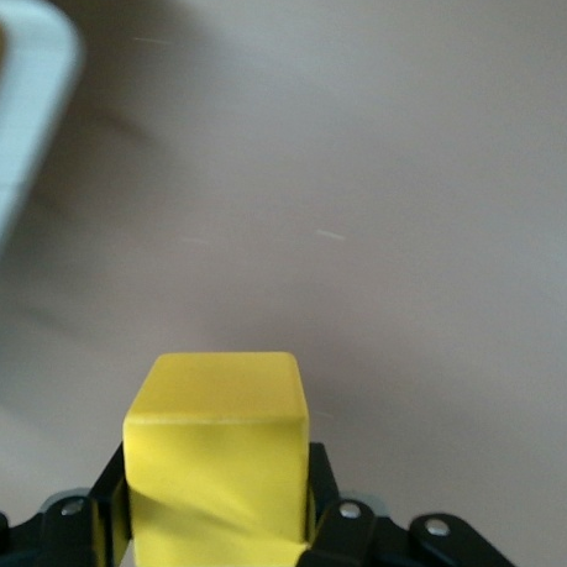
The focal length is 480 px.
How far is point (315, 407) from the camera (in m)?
0.400
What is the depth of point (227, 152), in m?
0.358
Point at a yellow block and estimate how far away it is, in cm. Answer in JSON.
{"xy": [218, 421], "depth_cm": 12.4}
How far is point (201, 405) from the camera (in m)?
0.131
